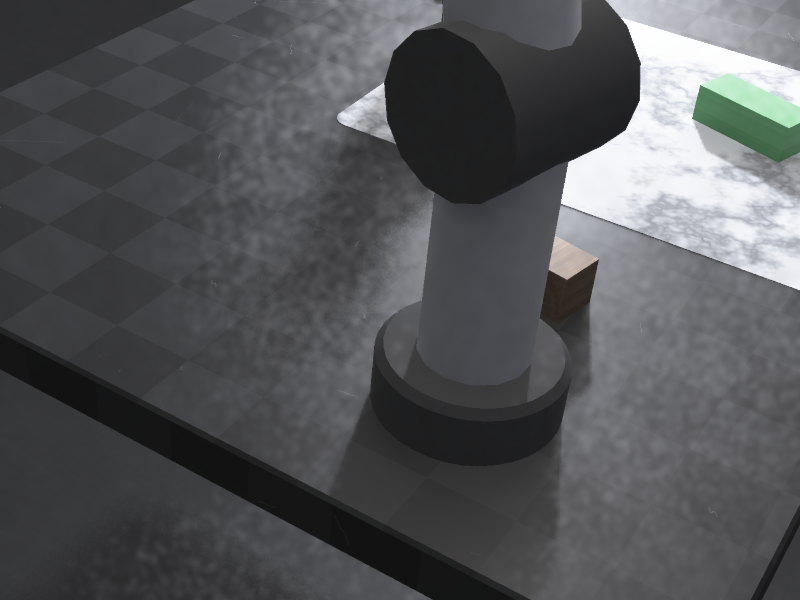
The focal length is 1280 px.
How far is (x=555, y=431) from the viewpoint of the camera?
599mm

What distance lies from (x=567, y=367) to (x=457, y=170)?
13.5 centimetres

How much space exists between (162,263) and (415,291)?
138 mm

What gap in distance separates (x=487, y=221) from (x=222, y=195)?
0.269 meters

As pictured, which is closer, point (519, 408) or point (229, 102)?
point (519, 408)

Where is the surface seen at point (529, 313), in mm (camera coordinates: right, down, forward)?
(57, 6, 563)

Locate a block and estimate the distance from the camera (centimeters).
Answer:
(749, 116), 84.6 centimeters

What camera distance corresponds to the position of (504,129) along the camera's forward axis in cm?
47.7

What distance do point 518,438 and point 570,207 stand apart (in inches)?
9.33

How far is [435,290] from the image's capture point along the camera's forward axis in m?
0.561

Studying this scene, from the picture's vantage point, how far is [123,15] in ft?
8.245

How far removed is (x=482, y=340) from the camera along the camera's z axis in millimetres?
562

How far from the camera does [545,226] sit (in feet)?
1.758

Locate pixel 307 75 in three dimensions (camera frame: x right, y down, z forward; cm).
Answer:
(-6.4, -15.6, 88.8)

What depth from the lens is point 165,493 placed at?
148.3cm

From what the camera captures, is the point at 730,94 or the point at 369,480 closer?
the point at 369,480

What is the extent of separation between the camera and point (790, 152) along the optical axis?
84.7cm
